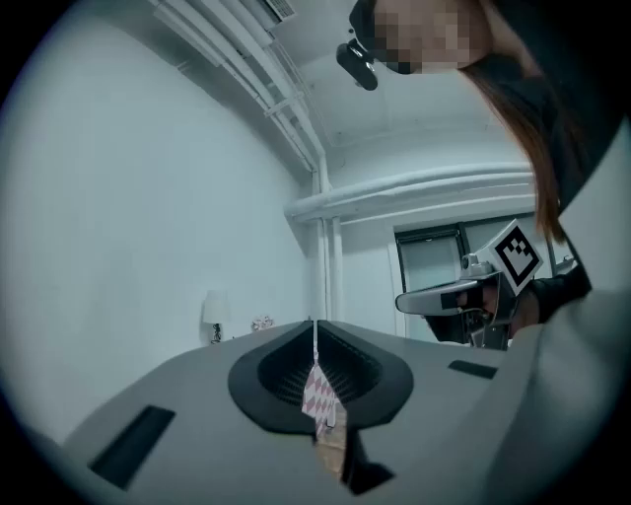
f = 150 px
> Quick one: depth of the spot at (372,275), in meters? Round it. Leave out the unit.
1.6
> What is the Euclidean distance between the spot at (362,219) and the spot at (276,150), in meters? Round it. Leave out the unit.
1.4
> Tell me if the spot at (334,286) is nearer to the camera than 0.99 meters. Yes or no?
No
> What's the depth of the spot at (297,114) in this frame, in meters? Round it. Leave out the unit.
1.2
> Of the two, the spot at (299,180) and the spot at (368,318), which one is farther back?
spot at (299,180)
> i need the depth for the spot at (276,150)
Report lengths in meters. Round it. Leave out the unit.
1.6
> Now find how far the spot at (297,114) is from the spot at (299,180). Report lengths in meters. Round it. Leave out the unit.
0.9
> How far does the spot at (362,219) lie from the point of view of this shot, in meters? Round it. Leave out the unit.
1.7
